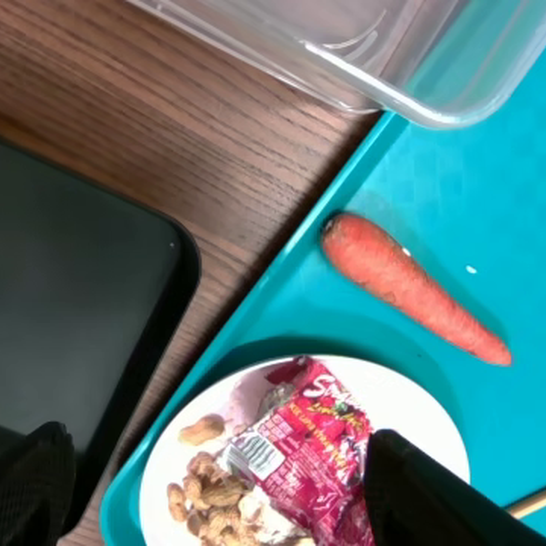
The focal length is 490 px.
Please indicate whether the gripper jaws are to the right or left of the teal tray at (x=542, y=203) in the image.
Left.
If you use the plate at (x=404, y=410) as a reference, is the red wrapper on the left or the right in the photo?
Left.
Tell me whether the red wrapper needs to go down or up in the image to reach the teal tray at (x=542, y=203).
Up.
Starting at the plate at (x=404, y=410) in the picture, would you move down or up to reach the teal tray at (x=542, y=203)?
Up.
